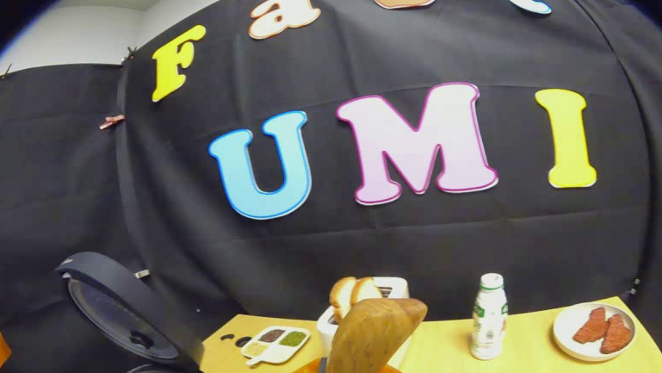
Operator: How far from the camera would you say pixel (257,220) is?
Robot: 78.9 centimetres
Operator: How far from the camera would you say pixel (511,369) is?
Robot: 32.4 centimetres
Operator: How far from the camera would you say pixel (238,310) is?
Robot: 81.1 centimetres
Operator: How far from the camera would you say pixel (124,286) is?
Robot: 24.2 centimetres
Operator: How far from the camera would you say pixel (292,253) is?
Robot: 76.6 centimetres
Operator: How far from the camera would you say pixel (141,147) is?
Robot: 78.0 centimetres
